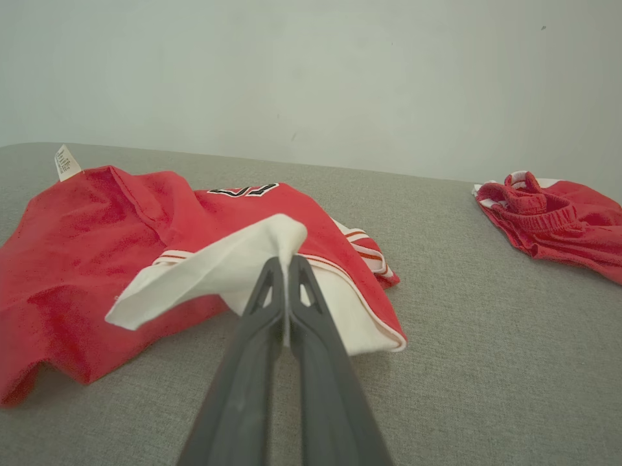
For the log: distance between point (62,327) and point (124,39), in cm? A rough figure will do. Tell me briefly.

Straight-line distance, point (62,327) to point (124,39): 65 centimeters.

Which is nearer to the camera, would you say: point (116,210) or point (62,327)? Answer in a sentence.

Weighing point (116,210) against point (62,327) for camera distance, the nearer is point (62,327).

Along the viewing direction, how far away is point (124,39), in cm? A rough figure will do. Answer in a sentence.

Point (124,39) sits 61 centimeters from the camera.

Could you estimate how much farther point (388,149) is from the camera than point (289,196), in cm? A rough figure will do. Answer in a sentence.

Along the viewing axis, point (388,149) lies beyond point (289,196) by 37 centimeters.

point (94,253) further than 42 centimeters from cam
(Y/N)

N.

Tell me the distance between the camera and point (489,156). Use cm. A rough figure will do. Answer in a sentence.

In this image, the depth of point (489,156) is roughly 59 centimeters.

